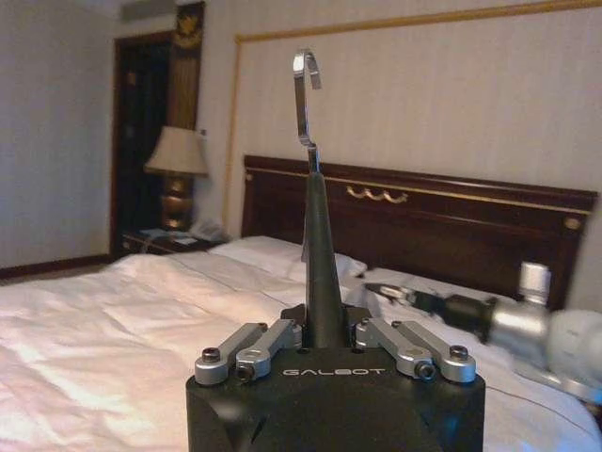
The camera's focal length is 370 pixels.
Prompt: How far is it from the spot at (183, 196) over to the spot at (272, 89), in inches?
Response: 38.6 inches.

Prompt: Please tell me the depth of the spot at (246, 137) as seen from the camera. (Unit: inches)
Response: 102.3 inches.

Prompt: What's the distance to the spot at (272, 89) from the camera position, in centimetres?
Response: 245.4 centimetres.

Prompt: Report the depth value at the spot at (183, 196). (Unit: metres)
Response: 2.690 metres.

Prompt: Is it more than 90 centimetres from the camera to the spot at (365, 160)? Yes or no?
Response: Yes.

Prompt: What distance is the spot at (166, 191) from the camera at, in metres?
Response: 2.688 metres.

